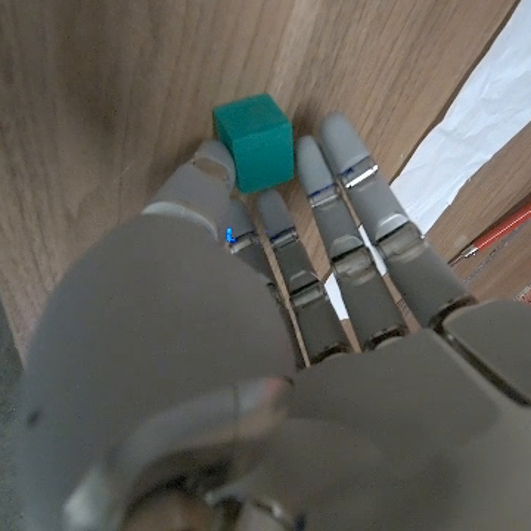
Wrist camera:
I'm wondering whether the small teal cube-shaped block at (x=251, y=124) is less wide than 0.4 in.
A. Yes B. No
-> B
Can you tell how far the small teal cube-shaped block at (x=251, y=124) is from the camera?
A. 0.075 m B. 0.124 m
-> B
